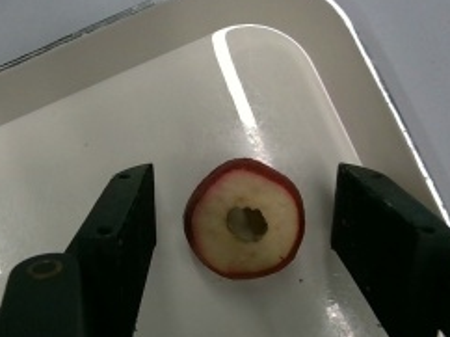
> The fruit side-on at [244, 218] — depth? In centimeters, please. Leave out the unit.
10.3
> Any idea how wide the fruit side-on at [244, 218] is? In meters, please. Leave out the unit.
0.029
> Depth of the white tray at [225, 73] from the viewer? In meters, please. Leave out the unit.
0.124
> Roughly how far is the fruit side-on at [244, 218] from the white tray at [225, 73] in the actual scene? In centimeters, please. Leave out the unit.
4.7
